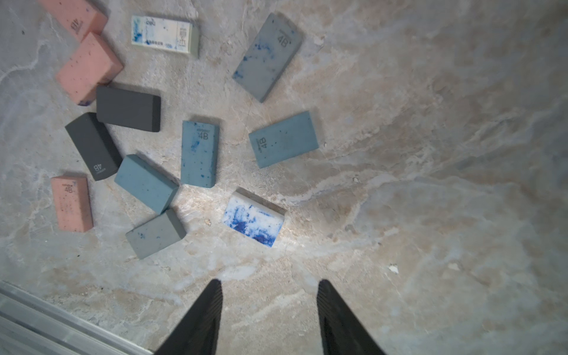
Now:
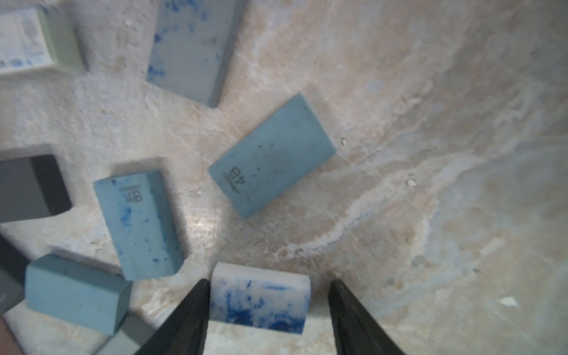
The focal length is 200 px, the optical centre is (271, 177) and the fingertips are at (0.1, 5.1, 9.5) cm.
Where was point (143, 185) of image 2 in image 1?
[211, 131]
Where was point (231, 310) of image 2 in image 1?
[235, 219]
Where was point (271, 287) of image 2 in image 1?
[262, 212]
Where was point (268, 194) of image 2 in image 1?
[276, 158]
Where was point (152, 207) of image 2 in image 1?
[211, 145]
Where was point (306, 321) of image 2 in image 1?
[276, 241]
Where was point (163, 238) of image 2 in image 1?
[211, 164]
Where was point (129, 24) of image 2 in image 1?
[229, 43]
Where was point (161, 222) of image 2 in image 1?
[213, 155]
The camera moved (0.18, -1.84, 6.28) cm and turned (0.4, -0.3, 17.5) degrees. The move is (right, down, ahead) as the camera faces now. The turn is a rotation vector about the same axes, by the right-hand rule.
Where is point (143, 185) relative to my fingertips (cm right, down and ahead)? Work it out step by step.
In image 1: (211, 131)
Lens distortion: small
With the camera's turn undone = (211, 131) rotated by (-0.4, 0.3, -17.5) degrees = (201, 152)
Parallax in x = 201 - 143 = 58 px
Pixels from centre = 201 - 271 = -70 px
Depth = (focal length * move right - pixels from centre * move ahead) / parallax = (200 * 0.18 - (-70) * 6.28) / 58 = (36 - (-439.6)) / 58 = 475.6 / 58 = 8.2 cm
Right of the camera = (x - centre x) * depth / focal length = (143 - 271) * 8.2 / 200 = -5.2 cm
Down from the camera = (y - centre y) * depth / focal length = (185 - 177) * 8.2 / 200 = 0.3 cm
From the fingertips = (right, down, depth) - fingertips = (-5.2, 0.3, 8.2) - (0.1, 5.1, 9.5) = (-5.3, -4.8, -1.3) cm
Between the fingers? no
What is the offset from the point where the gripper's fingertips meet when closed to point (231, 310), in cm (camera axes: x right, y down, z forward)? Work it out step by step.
In image 1: (235, 219)
Lens distortion: small
With the camera's turn undone = (235, 219) rotated by (-0.4, 0.3, -17.5) degrees = (251, 229)
Parallax in y = 229 - 310 = -81 px
Pixels from centre = 229 - 177 = 52 px
Depth = (focal length * move down - pixels from centre * move ahead) / parallax = (200 * (-1.84) - 52 * 6.28) / (-81) = (-368 - 326.56) / (-81) = -694.56 / (-81) = 8.6 cm
Right of the camera ~ -1.7 cm
Down from the camera ~ 5.3 cm
From the fingertips = (right, down, depth) - fingertips = (-1.7, 5.3, 8.6) - (0.1, 5.1, 9.5) = (-1.8, 0.2, -0.9) cm
Between the fingers? yes
